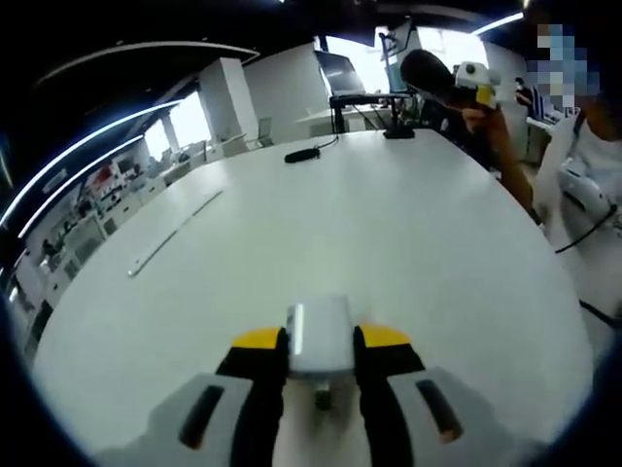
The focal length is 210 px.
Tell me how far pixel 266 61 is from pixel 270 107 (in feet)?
4.273

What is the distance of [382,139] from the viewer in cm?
52.3

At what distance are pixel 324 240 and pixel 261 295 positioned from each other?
0.084 m

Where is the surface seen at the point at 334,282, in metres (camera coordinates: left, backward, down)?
(-0.015, -0.163, 0.041)

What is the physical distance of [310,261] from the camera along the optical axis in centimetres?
19.0

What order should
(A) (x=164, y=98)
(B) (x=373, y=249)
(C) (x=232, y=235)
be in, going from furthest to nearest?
1. (A) (x=164, y=98)
2. (C) (x=232, y=235)
3. (B) (x=373, y=249)

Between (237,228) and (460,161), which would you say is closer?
(237,228)

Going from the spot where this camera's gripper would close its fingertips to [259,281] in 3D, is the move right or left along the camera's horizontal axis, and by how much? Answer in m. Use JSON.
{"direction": "left", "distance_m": 0.049}

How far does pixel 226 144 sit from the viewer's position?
3158mm

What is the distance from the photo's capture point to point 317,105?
4.155 metres

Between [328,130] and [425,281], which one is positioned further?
[328,130]

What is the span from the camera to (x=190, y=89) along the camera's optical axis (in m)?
3.782

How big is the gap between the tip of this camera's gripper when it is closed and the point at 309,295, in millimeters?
33

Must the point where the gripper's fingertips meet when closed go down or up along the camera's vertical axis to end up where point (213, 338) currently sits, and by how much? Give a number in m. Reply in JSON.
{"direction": "down", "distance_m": 0.036}

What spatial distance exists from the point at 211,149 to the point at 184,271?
3.193 meters

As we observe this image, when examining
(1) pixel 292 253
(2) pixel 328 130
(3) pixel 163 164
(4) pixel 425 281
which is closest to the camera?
(4) pixel 425 281

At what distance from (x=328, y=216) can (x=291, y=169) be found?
246 millimetres

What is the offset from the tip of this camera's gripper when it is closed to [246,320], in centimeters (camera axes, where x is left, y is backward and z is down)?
(5.3, -2.4, 2.1)

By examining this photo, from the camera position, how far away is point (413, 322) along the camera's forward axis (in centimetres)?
11.6

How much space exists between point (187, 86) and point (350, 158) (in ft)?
18.998

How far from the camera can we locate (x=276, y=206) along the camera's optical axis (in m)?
0.303

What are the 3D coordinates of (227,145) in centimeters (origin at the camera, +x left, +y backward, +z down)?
(156.9, -319.2, -154.8)

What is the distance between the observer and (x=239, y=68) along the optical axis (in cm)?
327.3

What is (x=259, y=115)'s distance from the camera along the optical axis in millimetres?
4509

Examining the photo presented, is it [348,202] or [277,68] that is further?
[277,68]

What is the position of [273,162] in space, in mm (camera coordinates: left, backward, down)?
(119, -548, -195)

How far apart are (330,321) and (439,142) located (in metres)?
0.538
